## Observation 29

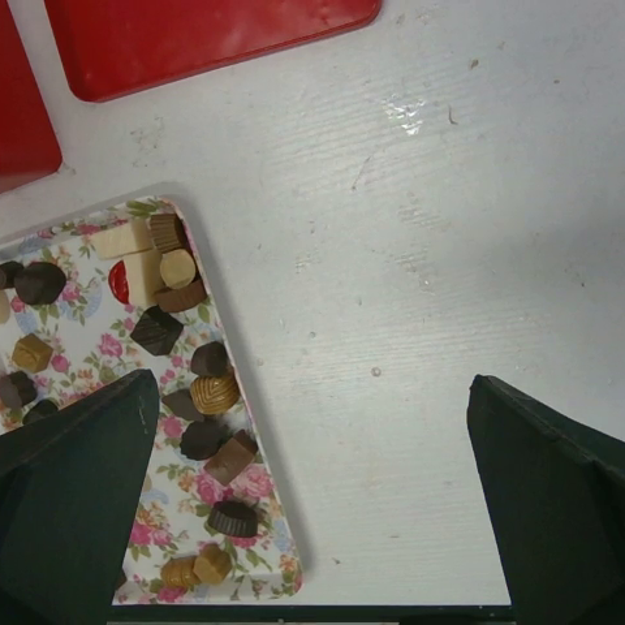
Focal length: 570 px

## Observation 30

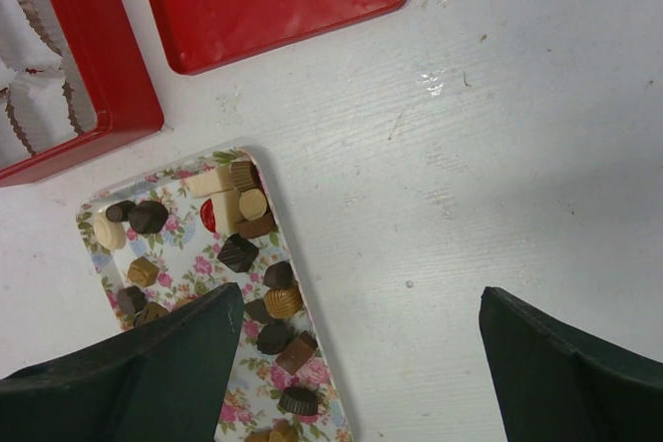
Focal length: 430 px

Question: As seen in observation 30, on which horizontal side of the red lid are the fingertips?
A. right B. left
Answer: A

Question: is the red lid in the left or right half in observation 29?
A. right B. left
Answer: B

